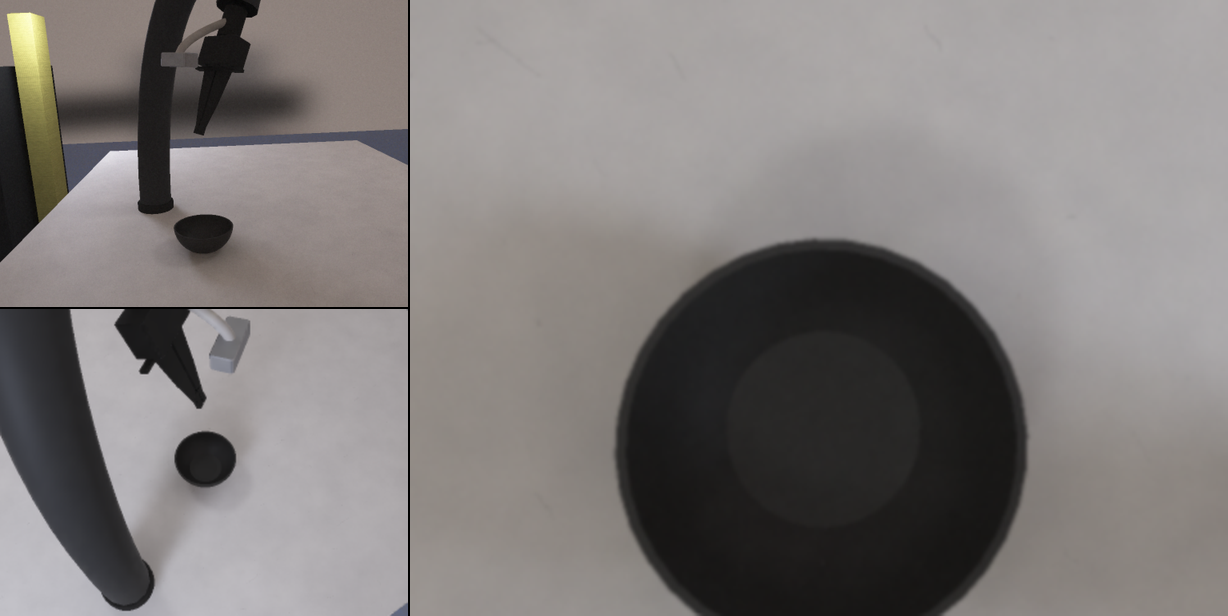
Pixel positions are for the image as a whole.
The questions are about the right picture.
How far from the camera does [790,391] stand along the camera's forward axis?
0.339 metres

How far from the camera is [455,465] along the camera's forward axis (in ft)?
1.128

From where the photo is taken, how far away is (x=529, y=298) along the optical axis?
0.344 m

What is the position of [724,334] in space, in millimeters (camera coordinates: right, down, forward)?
(-29, 8, 327)

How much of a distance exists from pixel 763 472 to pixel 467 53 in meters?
0.165

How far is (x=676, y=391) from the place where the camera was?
12.67 inches

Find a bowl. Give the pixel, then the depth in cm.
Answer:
(822, 442), 33.9 cm

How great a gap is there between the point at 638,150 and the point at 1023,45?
0.131 metres

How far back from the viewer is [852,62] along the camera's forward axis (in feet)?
1.126

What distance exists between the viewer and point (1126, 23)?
13.48 inches

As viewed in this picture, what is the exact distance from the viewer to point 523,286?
0.344 meters

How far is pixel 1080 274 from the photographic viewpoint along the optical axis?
342mm

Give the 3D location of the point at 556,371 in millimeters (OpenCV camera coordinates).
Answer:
(-84, 20, 344)
